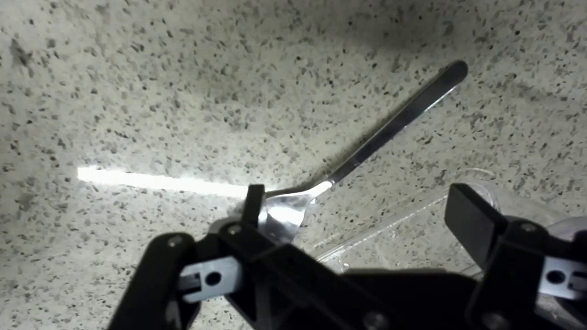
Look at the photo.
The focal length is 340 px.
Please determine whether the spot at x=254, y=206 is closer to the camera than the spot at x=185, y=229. yes
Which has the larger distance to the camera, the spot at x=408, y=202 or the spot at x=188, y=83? Looking at the spot at x=408, y=202 and the spot at x=188, y=83, the one further back is the spot at x=408, y=202.
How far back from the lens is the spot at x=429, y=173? The photo places the spot at x=429, y=173 at a depth of 23.1 centimetres.
